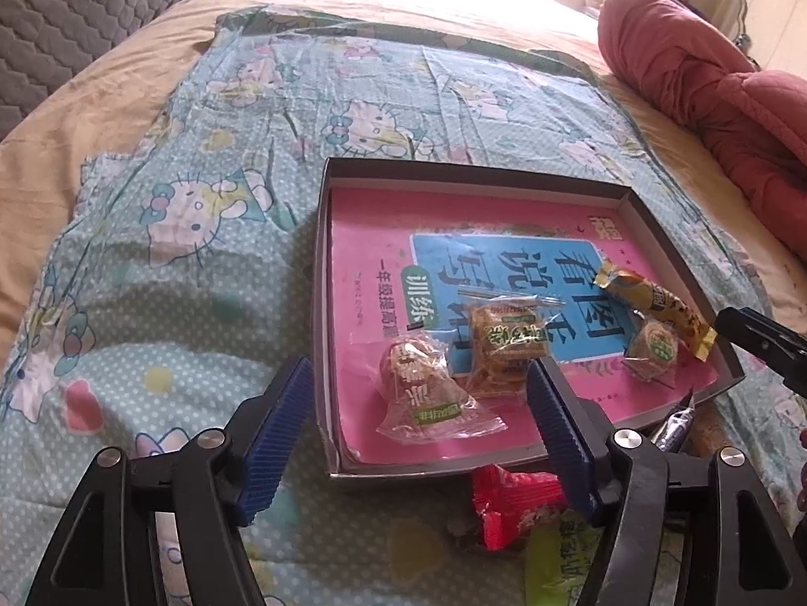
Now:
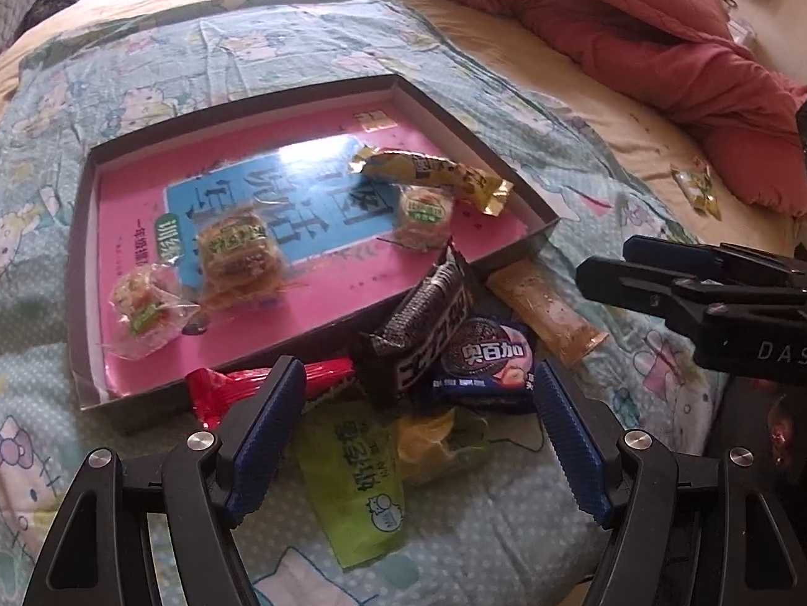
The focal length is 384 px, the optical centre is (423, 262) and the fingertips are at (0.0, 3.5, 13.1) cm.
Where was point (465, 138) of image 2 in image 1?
[683, 275]
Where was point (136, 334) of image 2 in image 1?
[425, 418]
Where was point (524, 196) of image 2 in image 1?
[720, 345]
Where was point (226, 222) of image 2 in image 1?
[506, 311]
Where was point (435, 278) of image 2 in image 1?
[680, 419]
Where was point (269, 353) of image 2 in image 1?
[550, 461]
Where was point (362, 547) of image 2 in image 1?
out of view
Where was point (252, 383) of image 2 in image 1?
[544, 489]
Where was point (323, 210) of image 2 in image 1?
[571, 316]
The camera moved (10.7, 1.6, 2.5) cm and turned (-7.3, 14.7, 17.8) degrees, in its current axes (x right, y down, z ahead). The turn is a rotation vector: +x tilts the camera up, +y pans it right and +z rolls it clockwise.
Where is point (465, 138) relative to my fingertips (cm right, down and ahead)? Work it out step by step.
In image 1: (683, 275)
Lens distortion: too large to triangulate
Depth ≈ 30.6 cm
Right of the camera ≈ 3.4 cm
Down from the camera ≈ -10.3 cm
From the fingertips = (right, down, depth) - fingertips = (3.4, -10.3, 30.6) - (0.0, 3.5, 13.1) = (3.4, -13.8, 17.5) cm
Between the fingers? no
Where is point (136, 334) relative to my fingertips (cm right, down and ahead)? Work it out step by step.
In image 1: (425, 418)
Lens distortion: too large to triangulate
Depth ≈ 14.0 cm
Right of the camera ≈ -13.4 cm
Down from the camera ≈ 3.4 cm
From the fingertips = (right, down, depth) - fingertips = (-13.4, 3.4, 14.0) - (0.0, 3.5, 13.1) = (-13.4, -0.1, 0.9) cm
Between the fingers? no
